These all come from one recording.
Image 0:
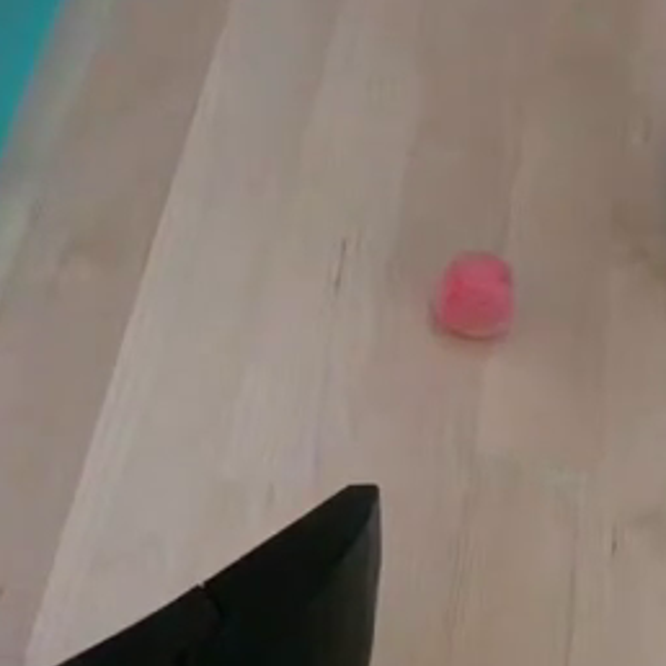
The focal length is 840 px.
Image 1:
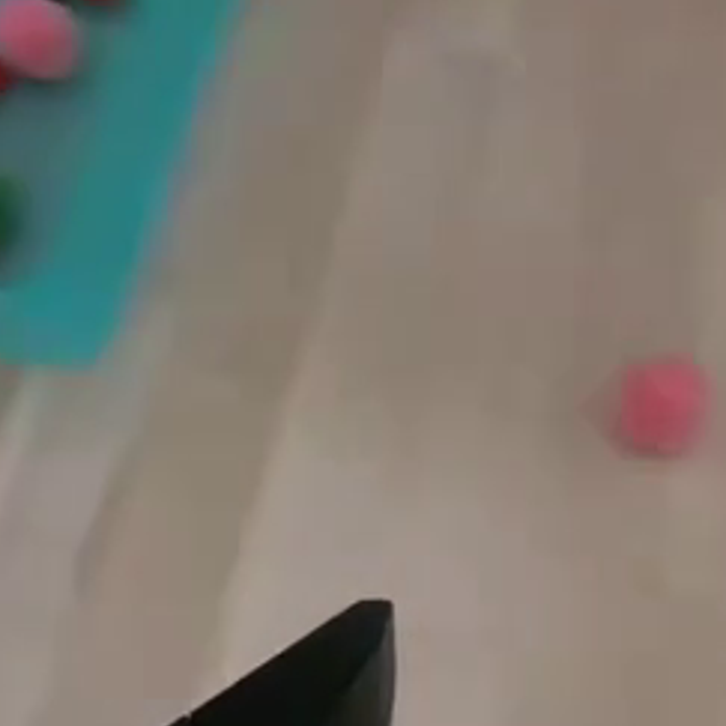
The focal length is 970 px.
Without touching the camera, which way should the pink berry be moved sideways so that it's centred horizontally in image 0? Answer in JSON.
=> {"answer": "left"}
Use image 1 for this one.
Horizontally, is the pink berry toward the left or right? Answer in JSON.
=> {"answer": "right"}
